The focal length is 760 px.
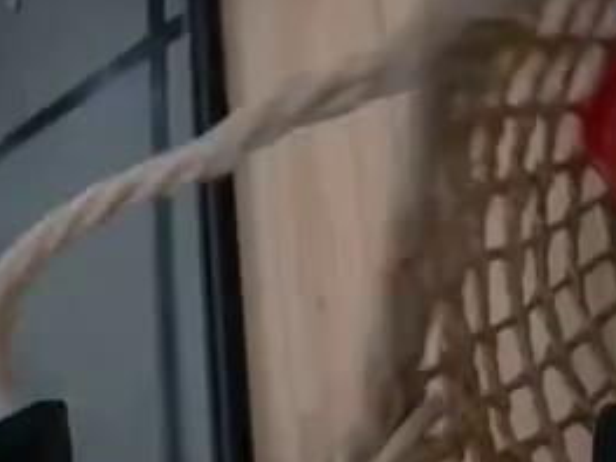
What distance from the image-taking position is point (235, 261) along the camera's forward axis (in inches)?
20.62

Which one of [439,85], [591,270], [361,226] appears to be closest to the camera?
[439,85]

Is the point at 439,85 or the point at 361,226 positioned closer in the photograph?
the point at 439,85

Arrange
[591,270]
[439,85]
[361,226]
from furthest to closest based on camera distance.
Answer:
[361,226] → [591,270] → [439,85]

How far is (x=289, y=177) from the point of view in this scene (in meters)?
0.51

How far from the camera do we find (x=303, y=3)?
0.54m

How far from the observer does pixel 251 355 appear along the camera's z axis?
19.50 inches

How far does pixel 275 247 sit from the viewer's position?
505 millimetres

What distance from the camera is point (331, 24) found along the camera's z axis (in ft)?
1.72

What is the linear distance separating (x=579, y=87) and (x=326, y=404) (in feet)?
0.75

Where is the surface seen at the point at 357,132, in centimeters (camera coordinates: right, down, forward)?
(3.0, -6.0, 48.5)

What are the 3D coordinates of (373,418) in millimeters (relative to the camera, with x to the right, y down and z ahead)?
(16, 47, 185)

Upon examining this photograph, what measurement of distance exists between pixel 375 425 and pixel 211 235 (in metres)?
0.36

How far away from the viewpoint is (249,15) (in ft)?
1.90

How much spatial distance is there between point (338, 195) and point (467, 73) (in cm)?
30.2

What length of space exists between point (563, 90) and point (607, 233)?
7.8 cm

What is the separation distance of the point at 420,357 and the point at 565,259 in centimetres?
16.9

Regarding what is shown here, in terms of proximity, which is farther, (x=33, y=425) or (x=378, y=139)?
(x=378, y=139)

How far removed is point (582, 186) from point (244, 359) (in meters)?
0.25

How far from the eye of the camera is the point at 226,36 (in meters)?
0.59

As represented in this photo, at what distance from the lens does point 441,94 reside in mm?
177

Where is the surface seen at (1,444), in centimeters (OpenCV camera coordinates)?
(-3.6, 2.5, 8.6)
